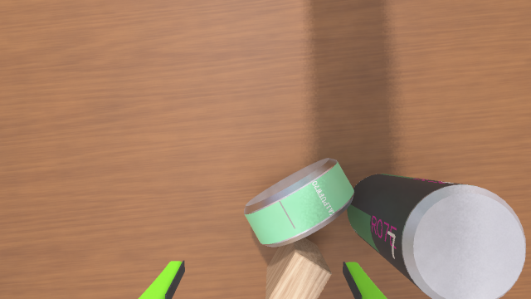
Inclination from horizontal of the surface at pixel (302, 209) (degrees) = 2
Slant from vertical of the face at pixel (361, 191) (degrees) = 0
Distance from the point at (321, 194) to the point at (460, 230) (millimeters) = 78
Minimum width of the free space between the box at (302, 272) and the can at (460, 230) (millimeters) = 37
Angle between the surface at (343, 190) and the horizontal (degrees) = 49
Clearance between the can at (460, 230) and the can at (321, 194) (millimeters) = 11
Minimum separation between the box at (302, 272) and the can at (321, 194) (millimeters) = 9
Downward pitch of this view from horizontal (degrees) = 88
